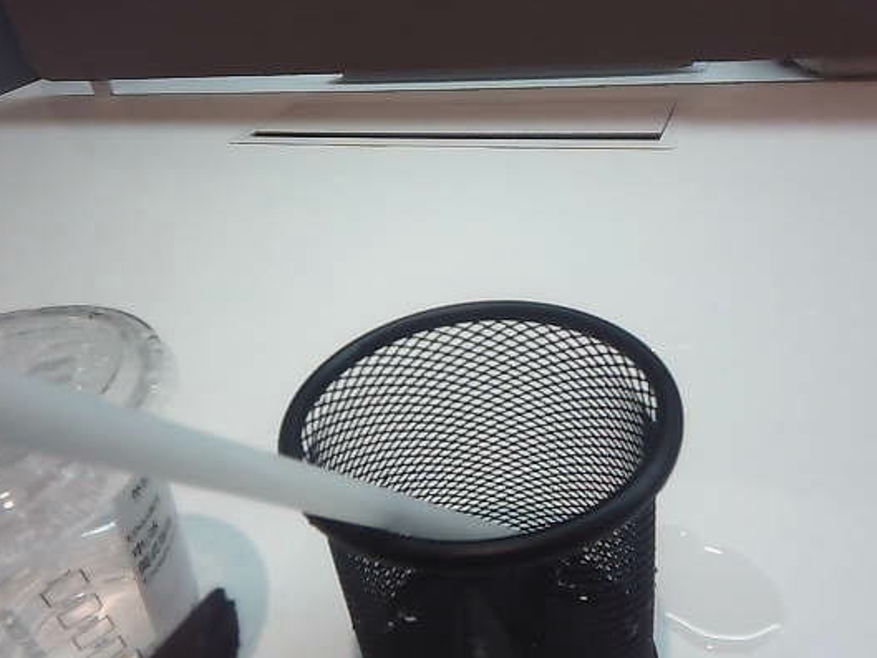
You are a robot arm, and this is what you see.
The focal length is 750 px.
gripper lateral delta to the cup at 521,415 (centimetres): right by 3.6
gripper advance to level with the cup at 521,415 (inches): 4.5
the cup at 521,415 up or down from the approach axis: down
